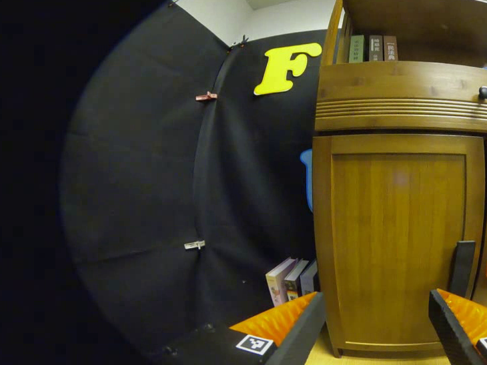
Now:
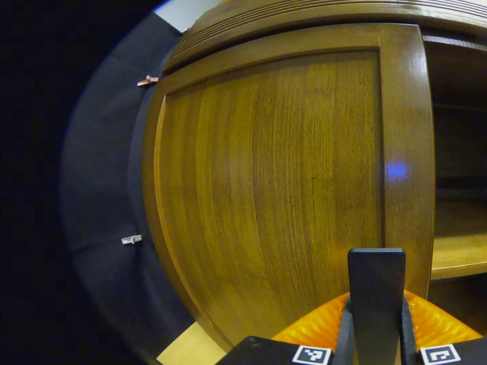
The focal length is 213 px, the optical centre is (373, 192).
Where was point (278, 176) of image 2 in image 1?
[422, 213]
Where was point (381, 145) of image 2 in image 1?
[465, 202]
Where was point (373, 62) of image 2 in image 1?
[462, 163]
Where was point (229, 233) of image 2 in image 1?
[390, 240]
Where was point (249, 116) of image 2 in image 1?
[407, 184]
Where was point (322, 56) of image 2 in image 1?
[441, 157]
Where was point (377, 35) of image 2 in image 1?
[465, 145]
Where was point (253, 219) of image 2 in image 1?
[407, 232]
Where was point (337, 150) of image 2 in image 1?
[448, 203]
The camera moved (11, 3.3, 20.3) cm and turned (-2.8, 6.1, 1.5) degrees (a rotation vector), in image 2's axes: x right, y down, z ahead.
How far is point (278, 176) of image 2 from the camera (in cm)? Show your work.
In image 1: (422, 213)
Lens distortion: too large to triangulate
Depth ≈ 13.8 cm
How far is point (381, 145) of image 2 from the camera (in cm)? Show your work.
In image 1: (465, 202)
Lens distortion: too large to triangulate
Depth ≈ 13.7 cm
